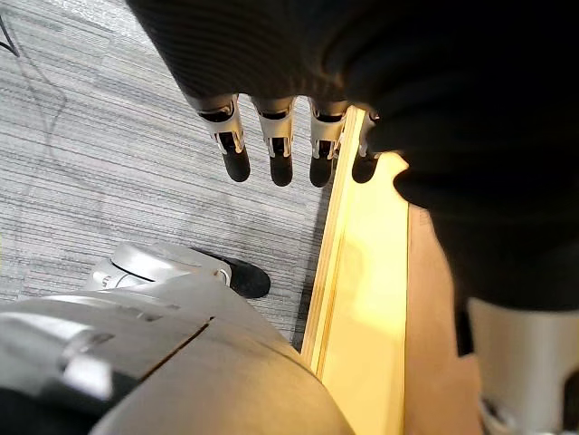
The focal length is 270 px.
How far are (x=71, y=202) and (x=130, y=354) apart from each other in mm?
560

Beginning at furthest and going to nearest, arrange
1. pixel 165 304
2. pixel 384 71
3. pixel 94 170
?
1. pixel 94 170
2. pixel 165 304
3. pixel 384 71

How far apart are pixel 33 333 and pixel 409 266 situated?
444 mm

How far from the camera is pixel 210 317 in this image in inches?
5.38

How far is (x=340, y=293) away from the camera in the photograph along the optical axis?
409 mm

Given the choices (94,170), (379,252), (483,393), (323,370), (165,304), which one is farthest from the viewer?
(94,170)

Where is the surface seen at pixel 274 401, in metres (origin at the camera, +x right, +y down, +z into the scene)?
(-0.007, 0.054, 0.083)

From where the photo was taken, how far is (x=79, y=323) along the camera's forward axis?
8.8cm

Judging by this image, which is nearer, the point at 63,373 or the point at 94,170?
the point at 63,373

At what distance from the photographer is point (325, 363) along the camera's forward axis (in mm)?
383

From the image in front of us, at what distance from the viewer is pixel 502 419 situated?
6.8 cm

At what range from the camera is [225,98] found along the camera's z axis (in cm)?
9.4

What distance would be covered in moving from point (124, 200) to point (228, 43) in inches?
21.95

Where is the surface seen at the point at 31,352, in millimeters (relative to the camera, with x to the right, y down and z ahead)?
(-72, 34, 73)

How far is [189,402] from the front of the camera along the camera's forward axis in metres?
0.068

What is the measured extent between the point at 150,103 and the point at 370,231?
503 mm

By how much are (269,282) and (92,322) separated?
503 millimetres

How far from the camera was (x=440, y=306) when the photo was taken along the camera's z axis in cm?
37.2

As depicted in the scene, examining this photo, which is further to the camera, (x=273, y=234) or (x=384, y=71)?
(x=273, y=234)

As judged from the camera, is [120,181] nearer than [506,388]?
No

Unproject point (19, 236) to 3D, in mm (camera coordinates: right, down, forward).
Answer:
(-483, 19, 469)

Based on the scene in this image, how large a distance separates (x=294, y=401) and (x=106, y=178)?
0.580 metres

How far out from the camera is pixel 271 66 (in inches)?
2.80
